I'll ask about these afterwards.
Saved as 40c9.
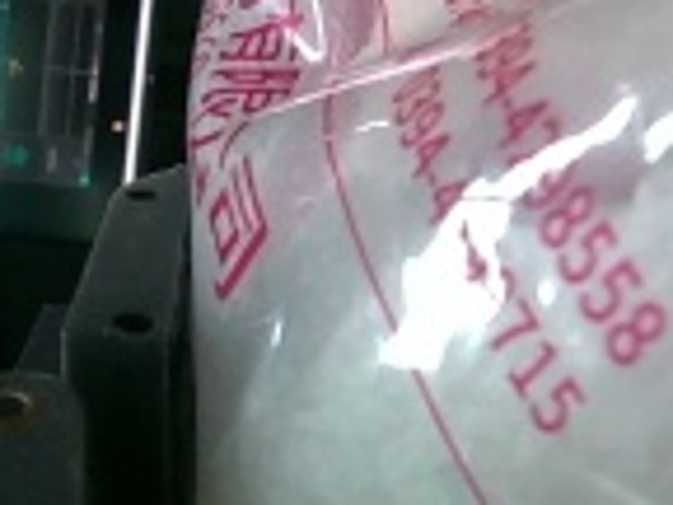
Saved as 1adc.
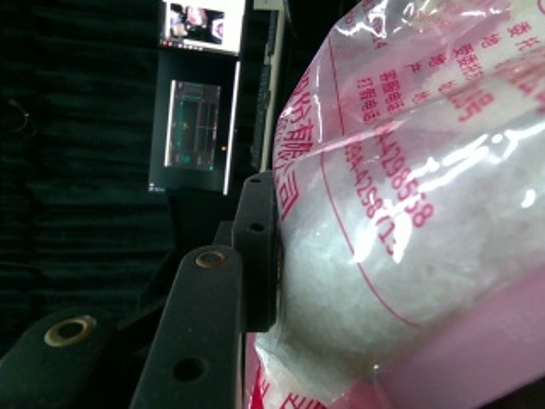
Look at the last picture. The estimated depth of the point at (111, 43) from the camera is 2.117m.
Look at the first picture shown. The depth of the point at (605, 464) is 0.072m.
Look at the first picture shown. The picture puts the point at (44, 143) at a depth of 1.727m.
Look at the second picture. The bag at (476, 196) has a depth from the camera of 0.067m.
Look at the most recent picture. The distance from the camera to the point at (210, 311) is 0.068m.
